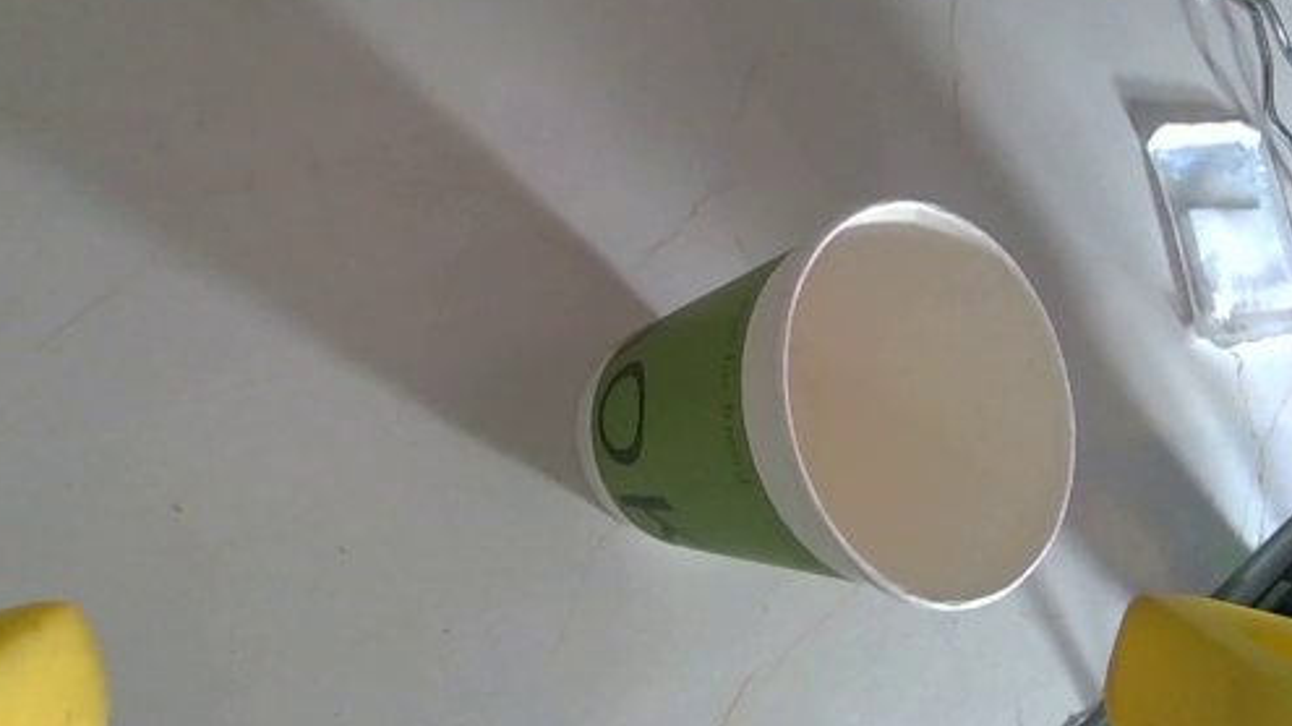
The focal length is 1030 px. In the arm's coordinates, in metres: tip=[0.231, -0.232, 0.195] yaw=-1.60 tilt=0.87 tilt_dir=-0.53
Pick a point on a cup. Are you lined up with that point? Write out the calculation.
Cup: at (854, 411)
Going straight down, the gripper lands at: (227, 606)
Gap right in the picture ~ 0.146 m
Gap up in the picture ~ 0.048 m
Picture right, in the arm's axes = (cos(yaw), sin(yaw)) = (cos(-1.60), sin(-1.60)) = (-0.029, -1.000)
Picture up, in the arm's axes = (-sin(yaw), cos(yaw)) = (1.000, -0.029)
Move = gap right * picture right + gap up * picture up = 0.146 * (-0.029, -1.000) + 0.048 * (1.000, -0.029) = (0.044, -0.147) m
New position = tip + move = (0.231, -0.232) + (0.044, -0.147) = (0.275, -0.379) m
Length of the move = sqrt(0.044**2 + (-0.147)**2) = 0.153 m
Lined up (within 0.02 m)? 0.153 >= 0.02, so no
